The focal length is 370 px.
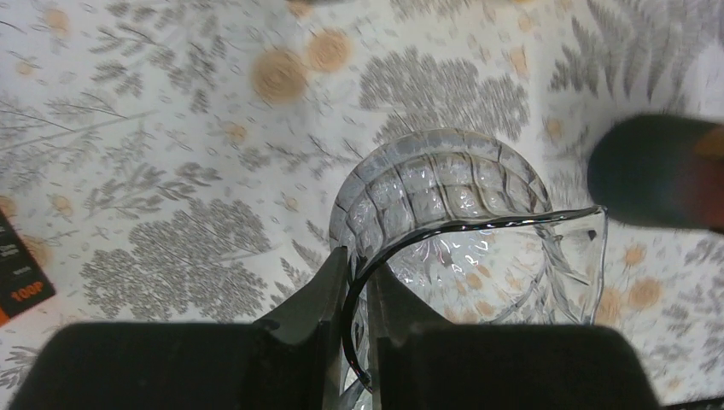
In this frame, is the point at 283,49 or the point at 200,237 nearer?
the point at 283,49

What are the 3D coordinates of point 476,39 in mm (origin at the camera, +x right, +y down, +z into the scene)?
(83, -125, 269)

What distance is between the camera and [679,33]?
27.5cm

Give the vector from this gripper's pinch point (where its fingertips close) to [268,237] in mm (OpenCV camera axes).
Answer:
(-73, 3, 140)

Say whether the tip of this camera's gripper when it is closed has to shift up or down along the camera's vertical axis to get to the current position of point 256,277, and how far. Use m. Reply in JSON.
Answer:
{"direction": "down", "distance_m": 0.036}

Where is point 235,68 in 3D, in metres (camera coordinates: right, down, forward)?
(-0.093, -0.102, 0.265)

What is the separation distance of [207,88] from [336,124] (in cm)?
9.8

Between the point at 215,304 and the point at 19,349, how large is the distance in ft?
0.542

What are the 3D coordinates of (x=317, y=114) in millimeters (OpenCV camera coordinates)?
(-35, -71, 274)

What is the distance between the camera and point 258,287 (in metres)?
0.297

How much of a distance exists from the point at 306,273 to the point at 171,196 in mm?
121

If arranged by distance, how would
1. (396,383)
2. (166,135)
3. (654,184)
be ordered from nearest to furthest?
1. (396,383)
2. (654,184)
3. (166,135)

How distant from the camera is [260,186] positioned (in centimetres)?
28.2

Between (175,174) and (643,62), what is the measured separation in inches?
14.46

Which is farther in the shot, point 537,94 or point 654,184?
point 537,94

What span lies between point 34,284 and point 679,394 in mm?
556

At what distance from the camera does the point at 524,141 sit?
0.285m

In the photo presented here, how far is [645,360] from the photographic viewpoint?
0.327 metres

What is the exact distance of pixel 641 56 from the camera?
0.908 ft

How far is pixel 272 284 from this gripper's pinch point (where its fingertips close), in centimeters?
17.0

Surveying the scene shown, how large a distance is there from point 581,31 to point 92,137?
373mm

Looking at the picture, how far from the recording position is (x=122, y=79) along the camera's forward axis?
26.3 cm

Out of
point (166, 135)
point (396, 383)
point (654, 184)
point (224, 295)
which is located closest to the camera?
point (396, 383)

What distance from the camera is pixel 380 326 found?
0.244ft

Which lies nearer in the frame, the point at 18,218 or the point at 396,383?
the point at 396,383

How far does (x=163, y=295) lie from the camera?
0.967ft

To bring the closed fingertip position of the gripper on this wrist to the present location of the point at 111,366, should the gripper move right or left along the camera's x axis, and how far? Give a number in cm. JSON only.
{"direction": "left", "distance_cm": 1.9}
